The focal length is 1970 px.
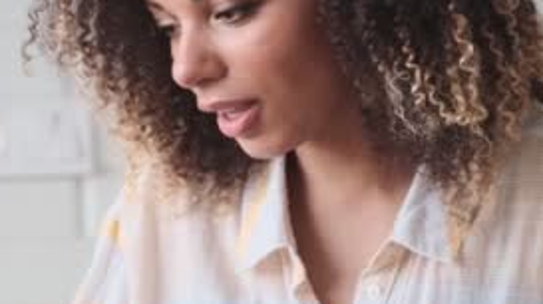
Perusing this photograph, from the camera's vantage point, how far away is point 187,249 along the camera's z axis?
179 centimetres

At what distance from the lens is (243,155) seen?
1.83 m

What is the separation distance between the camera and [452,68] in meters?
1.69

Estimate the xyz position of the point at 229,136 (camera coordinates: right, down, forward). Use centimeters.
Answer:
(-4, -1, 169)

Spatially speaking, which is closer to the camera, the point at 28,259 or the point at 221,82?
the point at 221,82

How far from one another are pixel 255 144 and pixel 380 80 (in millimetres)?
130

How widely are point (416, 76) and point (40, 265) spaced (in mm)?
1091

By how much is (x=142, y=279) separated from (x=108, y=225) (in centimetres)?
8

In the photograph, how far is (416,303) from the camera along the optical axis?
66.9 inches

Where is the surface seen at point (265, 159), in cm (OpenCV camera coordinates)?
(-1, 1, 182)

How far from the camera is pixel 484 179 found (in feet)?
5.63

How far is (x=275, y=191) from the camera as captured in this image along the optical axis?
5.82 ft

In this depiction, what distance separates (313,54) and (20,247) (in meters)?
1.06

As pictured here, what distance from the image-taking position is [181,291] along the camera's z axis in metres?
1.78

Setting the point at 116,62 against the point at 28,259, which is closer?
the point at 116,62

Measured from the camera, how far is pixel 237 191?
5.97 feet

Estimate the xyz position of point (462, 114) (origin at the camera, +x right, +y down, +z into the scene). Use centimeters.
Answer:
(16, -3, 169)

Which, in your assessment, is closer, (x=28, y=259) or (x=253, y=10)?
(x=253, y=10)

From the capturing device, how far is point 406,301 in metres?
1.70

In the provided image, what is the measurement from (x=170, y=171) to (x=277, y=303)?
0.57 ft

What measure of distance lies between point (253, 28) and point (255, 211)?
0.69ft
